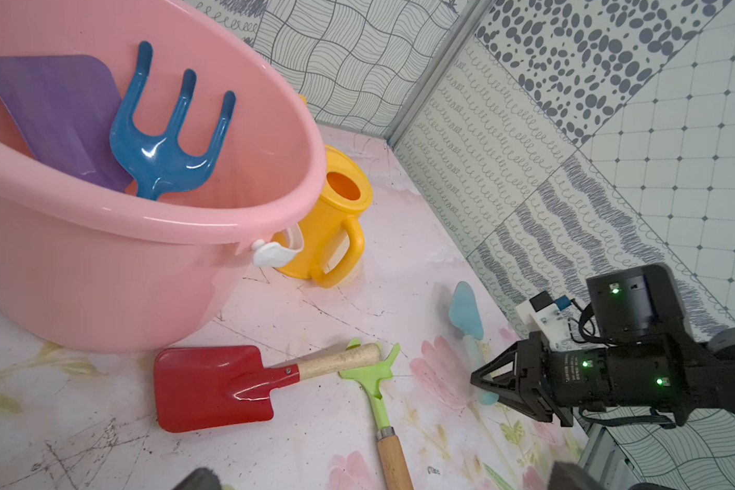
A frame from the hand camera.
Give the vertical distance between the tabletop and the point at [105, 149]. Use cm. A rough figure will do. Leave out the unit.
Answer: 9
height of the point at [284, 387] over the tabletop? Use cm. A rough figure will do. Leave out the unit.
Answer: 0
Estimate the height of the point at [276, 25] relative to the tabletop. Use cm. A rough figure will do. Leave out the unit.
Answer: 11
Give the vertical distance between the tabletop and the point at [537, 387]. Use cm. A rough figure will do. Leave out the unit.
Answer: 12
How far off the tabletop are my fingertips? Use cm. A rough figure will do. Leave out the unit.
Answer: 22
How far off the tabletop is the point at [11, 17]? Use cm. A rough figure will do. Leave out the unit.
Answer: 15
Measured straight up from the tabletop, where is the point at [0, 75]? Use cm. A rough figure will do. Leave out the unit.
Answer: 12
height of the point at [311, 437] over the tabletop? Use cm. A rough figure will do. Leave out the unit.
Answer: 0
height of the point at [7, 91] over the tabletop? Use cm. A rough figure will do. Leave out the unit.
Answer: 12
